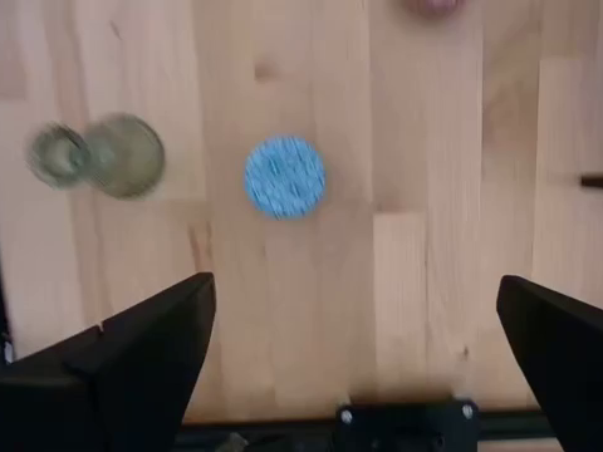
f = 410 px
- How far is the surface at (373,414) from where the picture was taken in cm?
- About 35 centimeters
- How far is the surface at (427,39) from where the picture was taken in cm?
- About 32 centimeters
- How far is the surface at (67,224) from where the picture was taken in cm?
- About 36 centimeters
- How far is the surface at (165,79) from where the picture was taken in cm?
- About 34 centimeters
